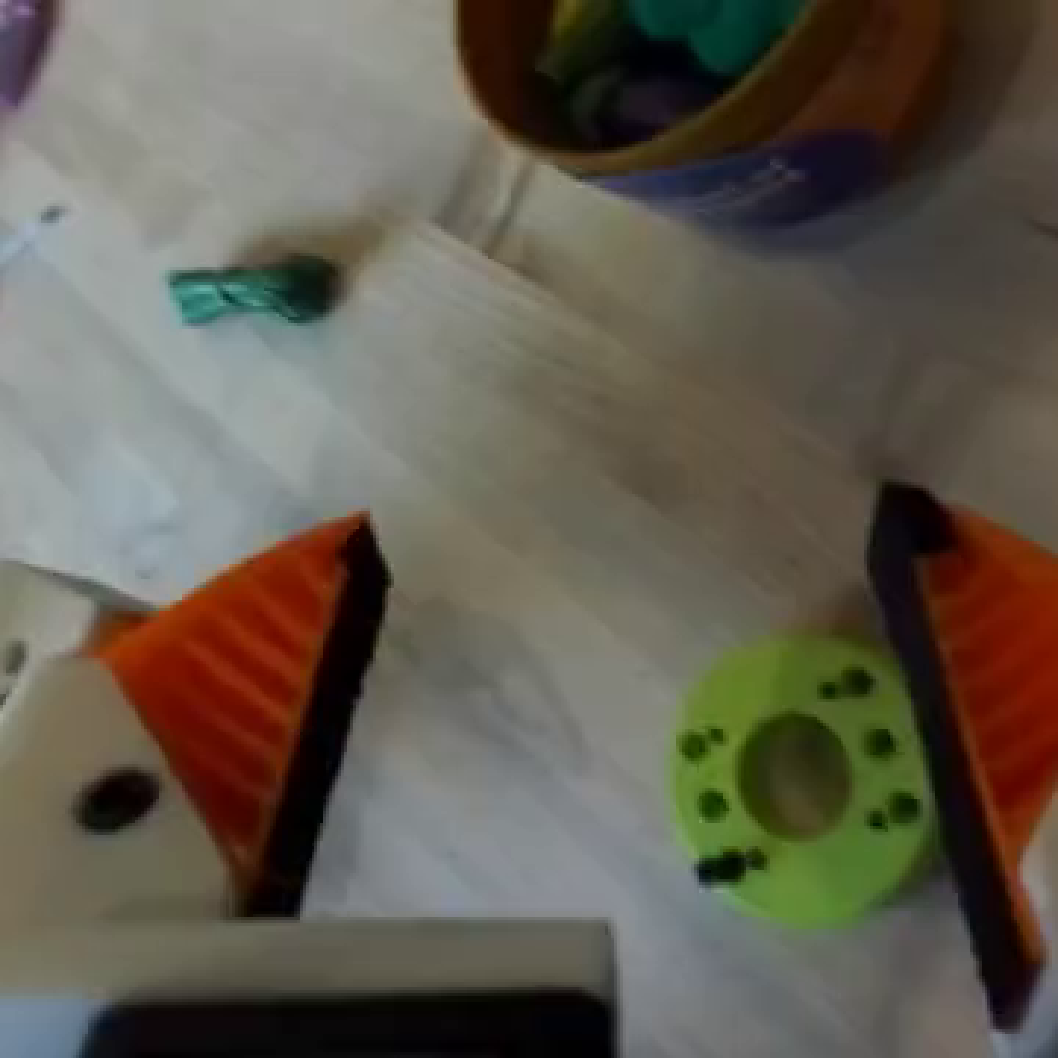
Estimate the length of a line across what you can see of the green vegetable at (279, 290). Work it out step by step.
Actual size ≈ 8.0 cm
Opposite edges: (178, 306), (338, 282)
Size in pixels = sqrt((338 - 178)^2 + (306 - 282)^2) = 162 px
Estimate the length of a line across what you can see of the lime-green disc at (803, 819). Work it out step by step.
Actual size ≈ 8.7 cm
Opposite edges: (792, 640), (810, 924)
Size in pixels = sqrt((810 - 792)^2 + (924 - 640)^2) = 285 px
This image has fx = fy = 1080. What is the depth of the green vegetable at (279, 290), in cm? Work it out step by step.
Depth = focal length * actual size / size in pixels = 1080 * 8.0 / 162 = 53.3 cm
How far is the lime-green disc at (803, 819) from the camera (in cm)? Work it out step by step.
Depth = focal length * actual size / size in pixels = 1080 * 8.7 / 285 = 33.0 cm
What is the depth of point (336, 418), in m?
0.49
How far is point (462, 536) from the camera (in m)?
0.44
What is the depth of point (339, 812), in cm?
44.6
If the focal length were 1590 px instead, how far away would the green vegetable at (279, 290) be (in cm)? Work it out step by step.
Depth = focal length * actual size / size in pixels = 1590 * 8.0 / 162 = 78.5 cm
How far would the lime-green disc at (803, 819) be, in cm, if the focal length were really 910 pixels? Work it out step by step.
Depth = focal length * actual size / size in pixels = 910 * 8.7 / 285 = 27.8 cm
